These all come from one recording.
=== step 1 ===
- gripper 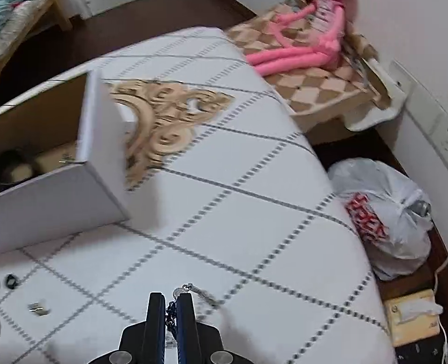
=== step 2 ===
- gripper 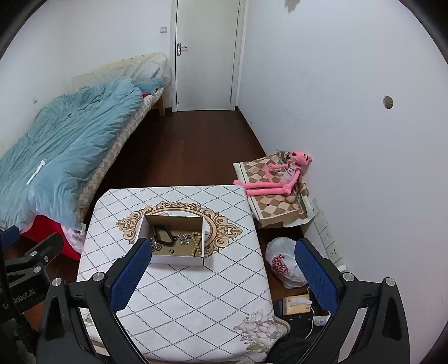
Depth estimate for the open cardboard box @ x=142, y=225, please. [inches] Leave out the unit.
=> 17.4
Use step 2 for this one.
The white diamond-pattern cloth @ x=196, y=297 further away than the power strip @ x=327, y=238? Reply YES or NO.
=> NO
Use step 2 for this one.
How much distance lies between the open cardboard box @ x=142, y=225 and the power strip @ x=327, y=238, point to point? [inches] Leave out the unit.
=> 31.0
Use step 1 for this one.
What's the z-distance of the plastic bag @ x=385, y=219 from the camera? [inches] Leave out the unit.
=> 18.3
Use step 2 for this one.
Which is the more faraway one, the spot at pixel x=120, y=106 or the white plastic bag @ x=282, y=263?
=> spot at pixel x=120, y=106
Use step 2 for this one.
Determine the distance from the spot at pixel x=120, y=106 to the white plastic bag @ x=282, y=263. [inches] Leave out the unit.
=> 54.6
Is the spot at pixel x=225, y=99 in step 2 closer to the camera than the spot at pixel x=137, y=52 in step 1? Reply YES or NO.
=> NO
